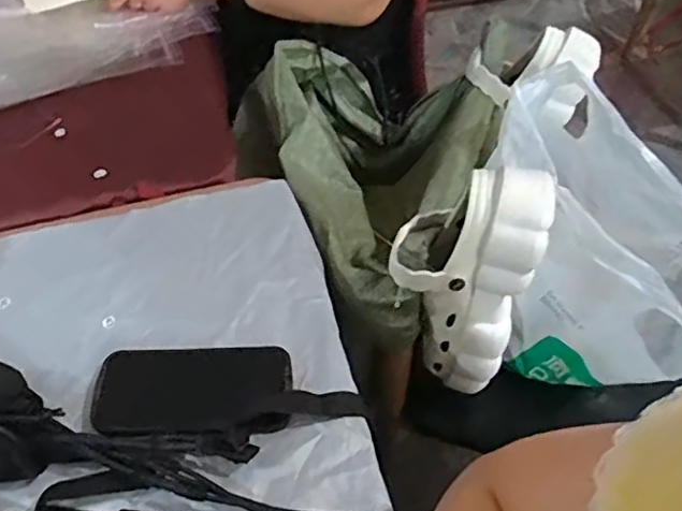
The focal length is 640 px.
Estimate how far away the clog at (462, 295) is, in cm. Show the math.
Opposite edges: (539, 170), (453, 390)
True span parallel to the image plane ≈ 24.0 cm
Apparent span = √((539 − 453)² + (390 − 170)²) = 236 px
Distance = focal length × true span ÷ apparent span = 640 × 24.0 ÷ 236 = 65.1 cm
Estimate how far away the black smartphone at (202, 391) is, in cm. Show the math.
Opposite edges: (93, 393), (292, 388)
True span parallel to the image plane ≈ 16.9 cm
Apparent span = √((292 − 93)² + (393 − 388)²) = 199 px
Distance = focal length × true span ÷ apparent span = 640 × 16.9 ÷ 199 = 54.4 cm
